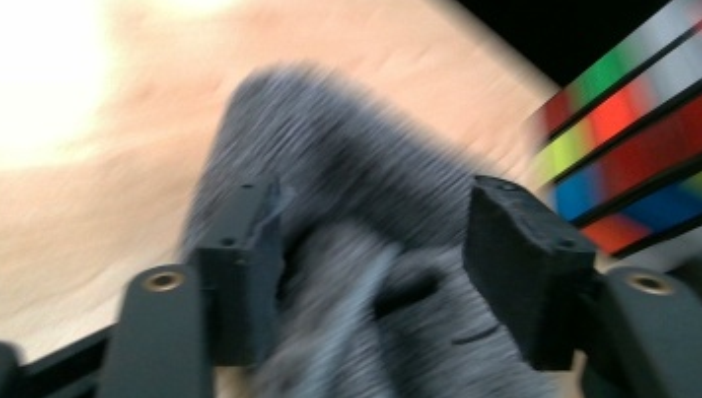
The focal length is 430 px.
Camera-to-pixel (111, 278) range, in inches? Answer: roughly 6.4 in
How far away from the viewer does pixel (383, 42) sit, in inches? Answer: roughly 17.1 in
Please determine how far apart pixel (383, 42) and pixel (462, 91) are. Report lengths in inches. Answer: roughly 3.7 in
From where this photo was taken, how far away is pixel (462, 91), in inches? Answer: roughly 17.3 in
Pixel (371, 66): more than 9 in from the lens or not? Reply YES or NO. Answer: YES
